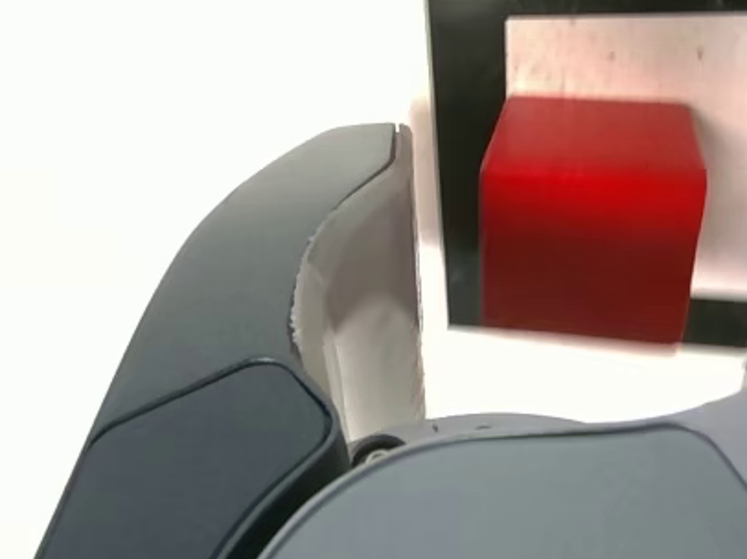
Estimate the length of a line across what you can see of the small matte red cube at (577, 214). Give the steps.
Real size ≈ 3.8 cm
Endpoints: (481, 206), (699, 226)
Size in the image = √((699 − 481)² + (226 − 206)²) = 219 px
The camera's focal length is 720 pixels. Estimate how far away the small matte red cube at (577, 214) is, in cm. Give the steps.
Depth = focal length × real size ÷ size in the image = 720 × 3.8 ÷ 219 = 12.5 cm
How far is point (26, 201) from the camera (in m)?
0.224
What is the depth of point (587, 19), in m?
0.157
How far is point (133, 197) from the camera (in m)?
0.213
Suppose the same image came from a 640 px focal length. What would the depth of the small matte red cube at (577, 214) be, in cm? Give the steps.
Depth = focal length × real size ÷ size in the image = 640 × 3.8 ÷ 219 = 11.1 cm
